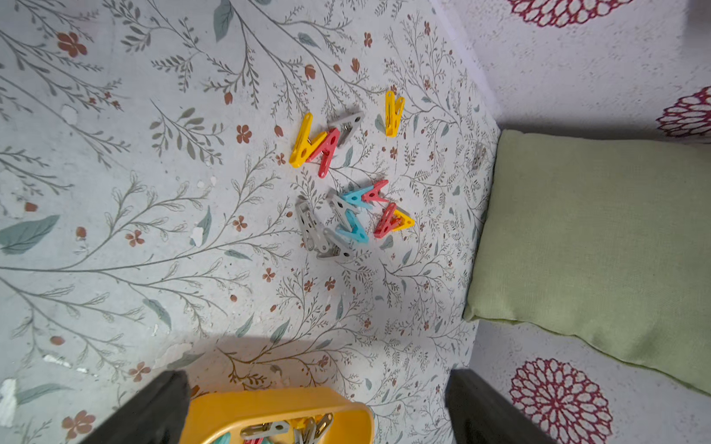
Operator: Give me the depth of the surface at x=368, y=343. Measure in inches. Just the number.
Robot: 17.2
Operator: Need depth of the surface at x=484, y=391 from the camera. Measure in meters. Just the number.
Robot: 0.082
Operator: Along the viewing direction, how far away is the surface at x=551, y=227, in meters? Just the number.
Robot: 0.607
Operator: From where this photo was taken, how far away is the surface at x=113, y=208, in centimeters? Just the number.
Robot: 19.3
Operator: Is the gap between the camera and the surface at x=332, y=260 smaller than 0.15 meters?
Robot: No
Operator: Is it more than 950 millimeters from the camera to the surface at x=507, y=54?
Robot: No
